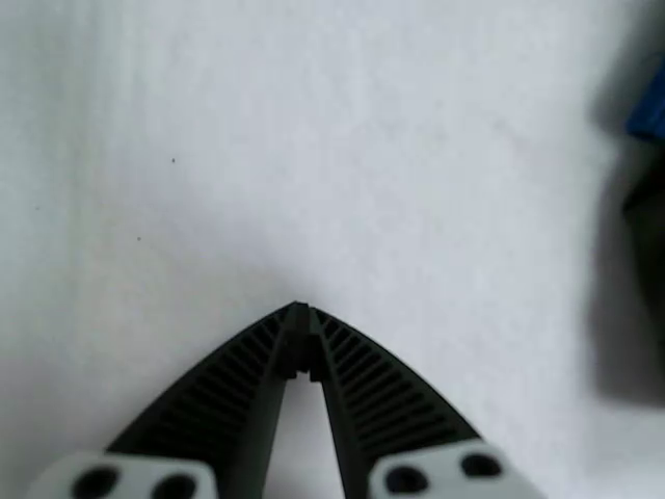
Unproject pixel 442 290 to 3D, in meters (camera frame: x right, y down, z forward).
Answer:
(0.037, 0.014, 0.144)

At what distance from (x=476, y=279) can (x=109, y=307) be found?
0.11 meters

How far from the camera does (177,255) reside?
14.4 centimetres

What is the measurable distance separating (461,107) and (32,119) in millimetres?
128

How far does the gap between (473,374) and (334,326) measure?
0.05m

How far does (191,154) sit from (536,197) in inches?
4.08

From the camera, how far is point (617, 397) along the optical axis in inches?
5.70

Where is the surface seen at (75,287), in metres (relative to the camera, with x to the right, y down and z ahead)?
(-0.075, 0.013, 0.145)

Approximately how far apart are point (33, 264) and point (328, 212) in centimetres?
9.2

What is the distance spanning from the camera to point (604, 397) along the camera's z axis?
0.14m

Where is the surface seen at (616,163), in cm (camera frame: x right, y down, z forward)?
(8.7, -2.4, 14.0)

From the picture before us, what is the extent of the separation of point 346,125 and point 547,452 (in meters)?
0.12

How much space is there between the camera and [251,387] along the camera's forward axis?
97 mm

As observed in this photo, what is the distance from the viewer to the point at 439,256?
14.3cm

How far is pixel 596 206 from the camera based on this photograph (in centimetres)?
14.1

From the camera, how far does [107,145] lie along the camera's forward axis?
141 millimetres

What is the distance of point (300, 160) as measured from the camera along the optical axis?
0.14 meters

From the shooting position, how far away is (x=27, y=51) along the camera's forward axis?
14.0 cm
